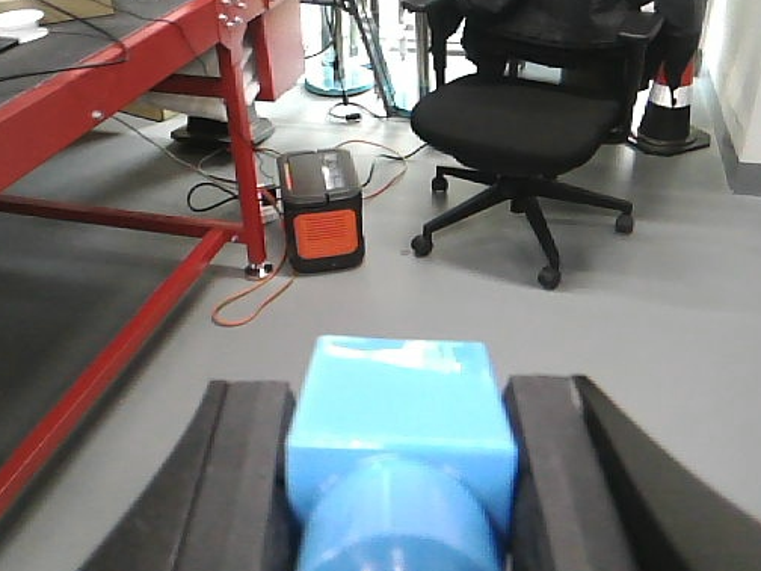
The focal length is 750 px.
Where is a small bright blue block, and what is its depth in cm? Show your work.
Location: (417, 399)
Endpoints: (291, 426), (514, 439)
Size in the image = √((514 − 291)² + (439 − 426)²) = 223 px
Real size ≈ 2.9 cm
Distance = focal length × real size ÷ size in the image = 750 × 2.9 ÷ 223 = 9.8 cm
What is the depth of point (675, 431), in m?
1.556
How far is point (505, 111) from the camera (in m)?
1.994
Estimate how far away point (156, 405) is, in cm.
169.1
